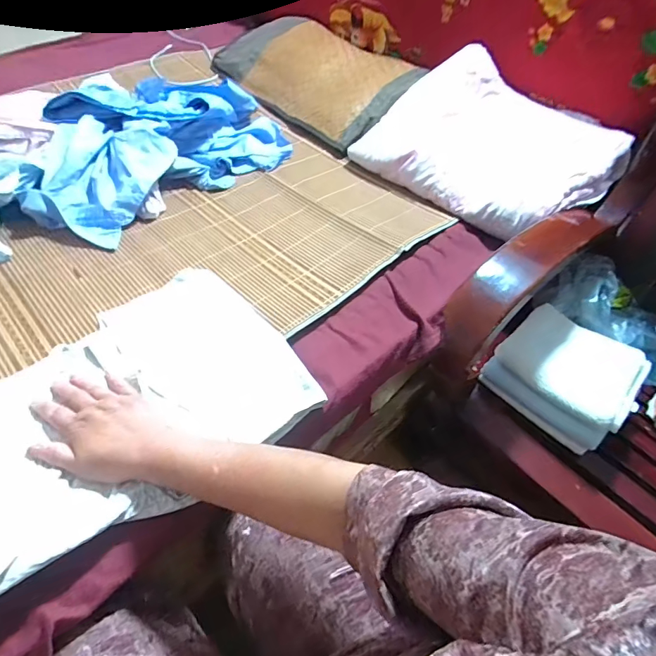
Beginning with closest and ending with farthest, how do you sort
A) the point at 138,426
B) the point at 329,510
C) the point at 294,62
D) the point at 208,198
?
1. the point at 329,510
2. the point at 138,426
3. the point at 208,198
4. the point at 294,62

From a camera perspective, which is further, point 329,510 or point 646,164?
point 646,164

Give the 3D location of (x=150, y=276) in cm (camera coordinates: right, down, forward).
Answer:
(-27.9, -8.0, 66.3)

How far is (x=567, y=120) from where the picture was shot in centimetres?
89.6

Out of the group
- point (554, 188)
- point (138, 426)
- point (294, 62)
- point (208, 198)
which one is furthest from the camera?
point (294, 62)

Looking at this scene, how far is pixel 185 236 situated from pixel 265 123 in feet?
1.393

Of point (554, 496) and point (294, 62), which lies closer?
point (554, 496)

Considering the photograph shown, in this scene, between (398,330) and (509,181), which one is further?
(509,181)

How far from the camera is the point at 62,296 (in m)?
0.619

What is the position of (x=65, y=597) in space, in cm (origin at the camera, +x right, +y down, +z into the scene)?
(-24.1, 24.7, 38.8)

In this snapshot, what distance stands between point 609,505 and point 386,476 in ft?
1.504

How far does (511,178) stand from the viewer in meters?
0.767

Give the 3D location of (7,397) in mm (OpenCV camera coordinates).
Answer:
(-375, 81, 494)

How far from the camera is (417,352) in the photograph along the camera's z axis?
641mm

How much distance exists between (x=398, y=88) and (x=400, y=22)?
26.2 cm

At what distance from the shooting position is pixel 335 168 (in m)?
0.909

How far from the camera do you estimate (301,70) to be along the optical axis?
3.544 feet

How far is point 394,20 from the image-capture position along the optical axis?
1.080 metres

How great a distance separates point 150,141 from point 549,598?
84.7 centimetres

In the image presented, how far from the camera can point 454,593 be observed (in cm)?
24.9

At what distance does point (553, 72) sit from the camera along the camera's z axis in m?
0.901

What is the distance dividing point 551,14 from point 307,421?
930 mm

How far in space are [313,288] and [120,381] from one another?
0.970 ft
